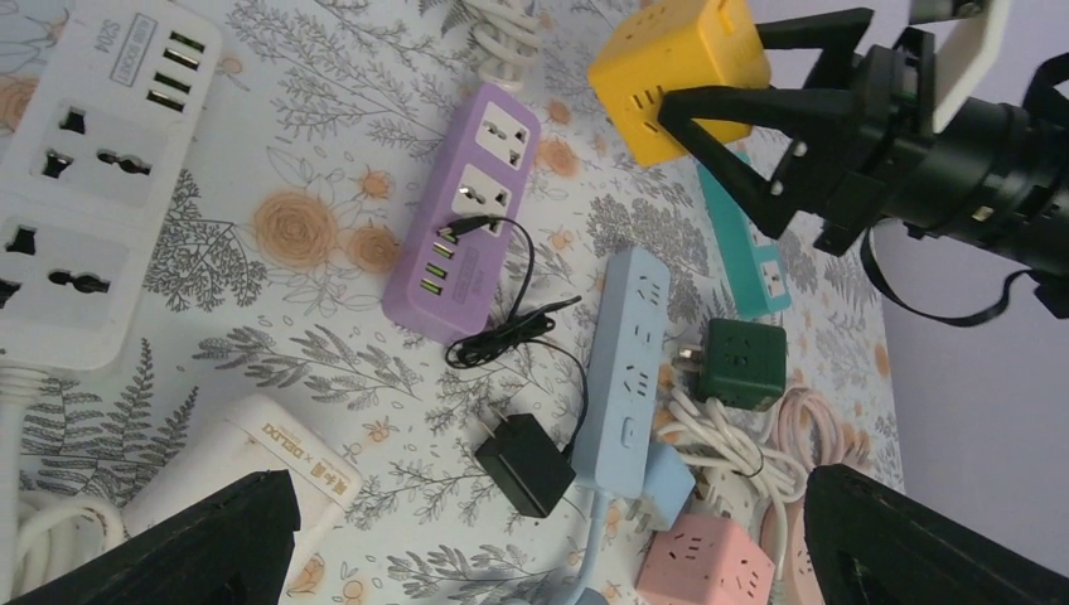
### If a horizontal line swept up the image from its bottom edge, which would it touch first, the teal power strip @ 748,248 or the plug @ 740,359?
The plug

### Suppose the black adapter @ 521,459 got nudged directly toward the teal power strip @ 748,248. Would it move to the right or left in the image?
Right

### Sweeping your gaze from the left side of the picture, which of the plug @ 740,359 or the black adapter @ 521,459 would you notice earlier?
The black adapter

### Because of the plug @ 740,359, which side of the frame is the safe lane, right or left?
Left

### Suppose the teal power strip @ 748,248 and the black adapter @ 521,459 traded spots. Would the teal power strip @ 748,248 then be nearer the camera than the black adapter @ 521,459?
Yes

